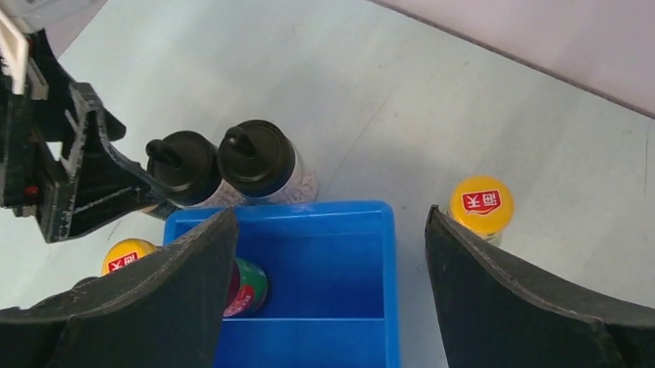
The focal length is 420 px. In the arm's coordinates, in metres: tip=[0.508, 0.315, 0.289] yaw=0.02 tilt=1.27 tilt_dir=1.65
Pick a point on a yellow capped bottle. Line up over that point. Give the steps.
Yellow capped bottle: pixel (481, 206)
Spot straight below the gripper: (387, 293)
Error right in the picture ≈ 0.065 m
Error up in the picture ≈ 0.026 m
Picture right, in the arm's axes = (cos(yaw), sin(yaw)) = (cos(0.02), sin(0.02)) = (1.000, 0.020)
Picture up, in the arm's axes = (-sin(yaw), cos(yaw)) = (-0.020, 1.000)
Move = error right · picture right + error up · picture up = 0.065 · (1.000, 0.020) + 0.026 · (-0.020, 1.000) = (0.064, 0.027) m
New position = tip + move = (0.508, 0.315) + (0.064, 0.027) = (0.572, 0.342) m
Length of the move = √(0.064² + 0.027²) = 0.069 m
Lined up before the move (within 0.02 m)? 0.069 ≥ 0.02, so no
